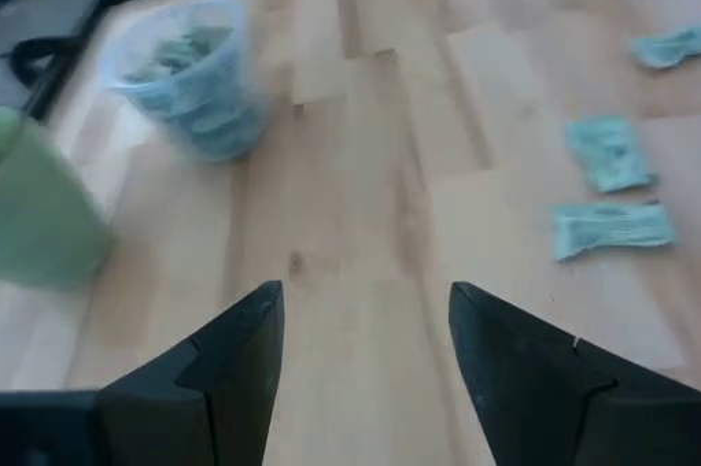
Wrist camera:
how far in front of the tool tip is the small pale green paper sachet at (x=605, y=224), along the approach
Around 113 mm to go.

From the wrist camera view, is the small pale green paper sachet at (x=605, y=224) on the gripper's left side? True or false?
False.

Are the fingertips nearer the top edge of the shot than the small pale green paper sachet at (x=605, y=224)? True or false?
False.

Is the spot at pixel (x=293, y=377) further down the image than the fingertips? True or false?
True.

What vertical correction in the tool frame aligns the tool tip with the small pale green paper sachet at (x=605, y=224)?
It's 21 mm down.

